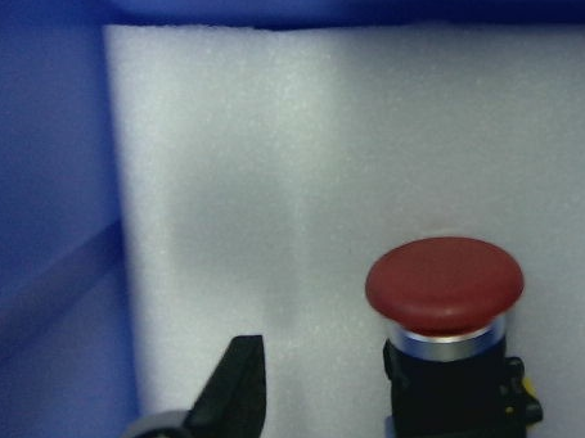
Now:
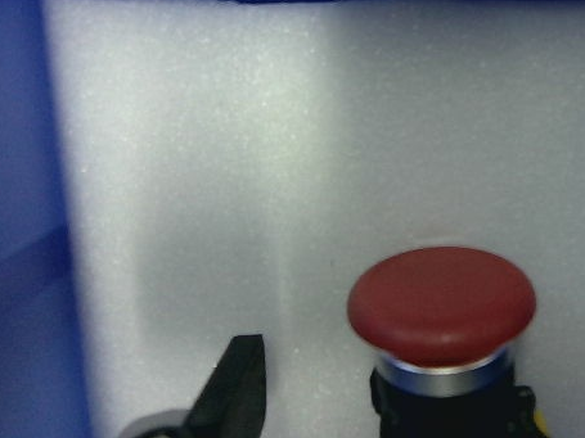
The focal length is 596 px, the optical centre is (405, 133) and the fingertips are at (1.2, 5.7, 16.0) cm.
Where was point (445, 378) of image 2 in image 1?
[448, 346]
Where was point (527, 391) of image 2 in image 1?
[517, 360]
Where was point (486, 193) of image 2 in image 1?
[482, 191]
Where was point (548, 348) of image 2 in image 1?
[534, 324]
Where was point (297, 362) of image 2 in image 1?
[318, 338]
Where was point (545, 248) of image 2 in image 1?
[532, 238]
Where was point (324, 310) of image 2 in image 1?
[342, 292]
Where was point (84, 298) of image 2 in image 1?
[134, 284]
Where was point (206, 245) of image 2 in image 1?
[240, 237]
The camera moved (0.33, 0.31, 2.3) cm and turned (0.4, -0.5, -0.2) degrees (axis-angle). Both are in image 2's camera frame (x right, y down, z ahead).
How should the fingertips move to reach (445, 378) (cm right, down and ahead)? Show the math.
Match in image 1: (448, 346)
Lens distortion: small
Corrected for the turn = (448, 346) rotated by (-0.4, 0.5, 0.2) degrees = (453, 351)
Shift in y = 351 - 378 = -27 px
Pixels from centre = 351 - 133 = 218 px
Depth = (focal length * move down - pixels from centre * move ahead) / shift = (596 * 0.31 - 218 * 2.3) / (-27) = (184.76 - 501.4) / (-27) = -316.64 / (-27) = 11.7 cm
Right of the camera = (x - centre x) * depth / focal length = (445 - 405) * 11.7 / 596 = 0.8 cm
Down from the camera = (y - centre y) * depth / focal length = (378 - 133) * 11.7 / 596 = 4.8 cm
Offset = (right, down, depth) - fingertips = (0.8, 4.8, 11.7) - (1.2, 5.7, 16.0) = (-0.4, -0.9, -4.3) cm
Would closing now pinch that exact spot? maybe
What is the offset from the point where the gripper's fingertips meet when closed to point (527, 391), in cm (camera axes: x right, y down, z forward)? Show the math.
Match in image 1: (517, 360)
Lens distortion: small
Corrected for the turn = (517, 360) rotated by (-0.4, 0.5, 0.2) degrees = (522, 366)
Shift in y = 366 - 391 = -25 px
Pixels from centre = 366 - 133 = 233 px
Depth = (focal length * move down - pixels from centre * move ahead) / shift = (596 * 0.31 - 233 * 2.3) / (-25) = (184.76 - 535.9) / (-25) = -351.14 / (-25) = 14.0 cm
Right of the camera = (x - centre x) * depth / focal length = (527 - 405) * 14.0 / 596 = 2.9 cm
Down from the camera = (y - centre y) * depth / focal length = (391 - 133) * 14.0 / 596 = 6.1 cm
Offset = (right, down, depth) - fingertips = (2.9, 6.1, 14.0) - (1.2, 5.7, 16.0) = (1.7, 0.4, -2.0) cm
Would closing now pinch that exact spot? yes
